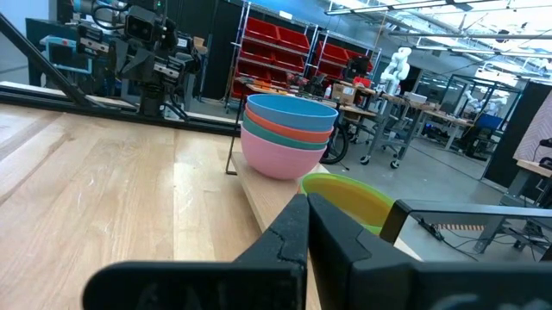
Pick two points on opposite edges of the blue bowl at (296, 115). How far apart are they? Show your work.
Real size: about 13.2 cm
Opposite edges: (247, 102), (333, 121)
Apparent size = sqrt((333 - 247)^2 + (121 - 102)^2) = 88 px
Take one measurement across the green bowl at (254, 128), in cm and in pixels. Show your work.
Real size: about 12.5 cm
Opposite edges: (243, 122), (320, 148)
Apparent size = sqrt((320 - 243)^2 + (148 - 122)^2) = 81 px
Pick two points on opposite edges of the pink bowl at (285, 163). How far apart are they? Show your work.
Real size: about 11.8 cm
Opposite edges: (242, 148), (314, 166)
Apparent size = sqrt((314 - 242)^2 + (166 - 148)^2) = 74 px
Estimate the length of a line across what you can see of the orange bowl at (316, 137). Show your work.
Real size: about 12.4 cm
Opposite edges: (247, 117), (327, 137)
Apparent size = sqrt((327 - 247)^2 + (137 - 117)^2) = 82 px
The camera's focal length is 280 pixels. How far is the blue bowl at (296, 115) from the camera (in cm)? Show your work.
Distance from the camera = focal length * real size / apparent size = 280 * 13.2 / 88 = 42.0 cm
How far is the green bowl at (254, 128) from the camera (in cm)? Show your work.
Distance from the camera = focal length * real size / apparent size = 280 * 12.5 / 81 = 43.2 cm
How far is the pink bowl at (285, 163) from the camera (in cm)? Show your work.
Distance from the camera = focal length * real size / apparent size = 280 * 11.8 / 74 = 44.6 cm
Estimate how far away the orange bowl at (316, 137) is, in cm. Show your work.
Distance from the camera = focal length * real size / apparent size = 280 * 12.4 / 82 = 42.3 cm
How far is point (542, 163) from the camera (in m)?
2.00
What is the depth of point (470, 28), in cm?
517.9
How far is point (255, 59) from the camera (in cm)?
454.6
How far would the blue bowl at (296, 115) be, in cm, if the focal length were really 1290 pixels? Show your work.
Distance from the camera = focal length * real size / apparent size = 1290 * 13.2 / 88 = 193.5 cm
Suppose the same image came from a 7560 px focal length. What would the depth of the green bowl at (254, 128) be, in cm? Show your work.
Distance from the camera = focal length * real size / apparent size = 7560 * 12.5 / 81 = 1166.7 cm
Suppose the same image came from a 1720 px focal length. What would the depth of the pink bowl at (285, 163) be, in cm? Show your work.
Distance from the camera = focal length * real size / apparent size = 1720 * 11.8 / 74 = 274.3 cm
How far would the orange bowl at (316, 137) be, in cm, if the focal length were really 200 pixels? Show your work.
Distance from the camera = focal length * real size / apparent size = 200 * 12.4 / 82 = 30.2 cm
